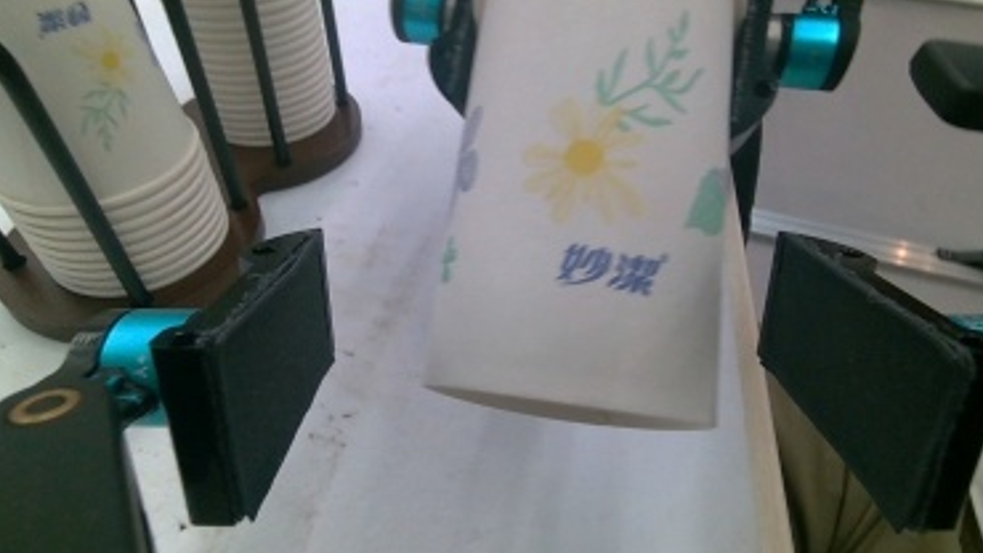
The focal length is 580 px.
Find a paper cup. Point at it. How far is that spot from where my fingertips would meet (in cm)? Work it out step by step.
Where the fingertips would meet: at (543, 295), depth ≈ 11.4 cm
Paper cup: at (577, 299), depth ≈ 9.1 cm
Ahead = object depth - fingertip depth = 9.1 - 11.4 = -2.3 cm
Right of the fingertips ≈ 0.3 cm
Down from the fingertips ≈ -0.1 cm
Distance = √(ahead² + right² + down²) = √((-2.3)² + 0.3² + (-0.1)²) = 2.3 cm
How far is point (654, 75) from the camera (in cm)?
9.6
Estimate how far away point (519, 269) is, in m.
0.093
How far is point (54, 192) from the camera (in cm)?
19.3
